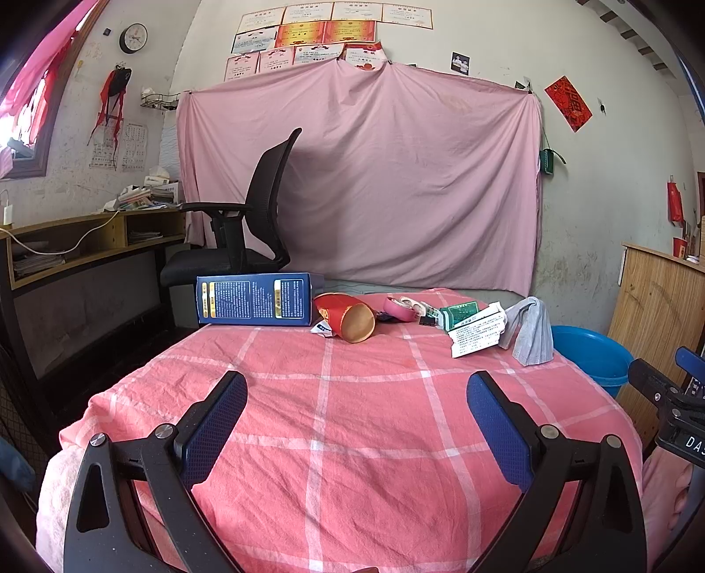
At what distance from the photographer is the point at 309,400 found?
0.773ft

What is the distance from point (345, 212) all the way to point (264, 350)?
98.6cm

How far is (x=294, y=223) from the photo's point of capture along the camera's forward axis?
47.39 inches

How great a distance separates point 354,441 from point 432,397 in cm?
9.0

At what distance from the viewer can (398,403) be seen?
0.233 metres

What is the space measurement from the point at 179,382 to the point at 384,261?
109.9 centimetres

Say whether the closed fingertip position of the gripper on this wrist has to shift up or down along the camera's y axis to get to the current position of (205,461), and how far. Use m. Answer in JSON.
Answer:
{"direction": "down", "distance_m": 0.018}

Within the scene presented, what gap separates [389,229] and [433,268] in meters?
0.280

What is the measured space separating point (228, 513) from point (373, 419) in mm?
139

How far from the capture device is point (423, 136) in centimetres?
107.5

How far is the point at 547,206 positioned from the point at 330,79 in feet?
4.306

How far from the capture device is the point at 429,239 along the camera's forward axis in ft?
3.924

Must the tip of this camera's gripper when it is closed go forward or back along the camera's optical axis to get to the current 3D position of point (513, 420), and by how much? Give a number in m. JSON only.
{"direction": "back", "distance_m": 0.059}

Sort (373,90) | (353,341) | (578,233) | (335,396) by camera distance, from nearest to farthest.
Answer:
(335,396) < (353,341) < (373,90) < (578,233)

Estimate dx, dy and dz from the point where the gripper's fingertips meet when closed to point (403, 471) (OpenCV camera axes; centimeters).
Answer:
(3.4, 8.4, 2.6)

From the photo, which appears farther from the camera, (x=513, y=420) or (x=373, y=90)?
(x=373, y=90)

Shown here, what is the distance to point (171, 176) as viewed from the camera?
1.099 metres

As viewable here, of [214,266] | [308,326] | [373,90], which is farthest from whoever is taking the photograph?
[373,90]

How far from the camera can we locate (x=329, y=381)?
0.865 feet

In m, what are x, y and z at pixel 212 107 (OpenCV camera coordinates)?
(-0.734, -0.989, 0.999)

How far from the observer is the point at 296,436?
18.6 centimetres

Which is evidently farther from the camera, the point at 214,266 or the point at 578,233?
the point at 578,233

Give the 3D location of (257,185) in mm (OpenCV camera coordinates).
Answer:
(-393, -459, 991)

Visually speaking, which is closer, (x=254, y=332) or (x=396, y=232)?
(x=254, y=332)

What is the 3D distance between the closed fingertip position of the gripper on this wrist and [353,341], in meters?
0.214

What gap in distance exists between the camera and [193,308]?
4.606 ft

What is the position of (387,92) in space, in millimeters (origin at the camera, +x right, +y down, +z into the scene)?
(159, -981, 1012)
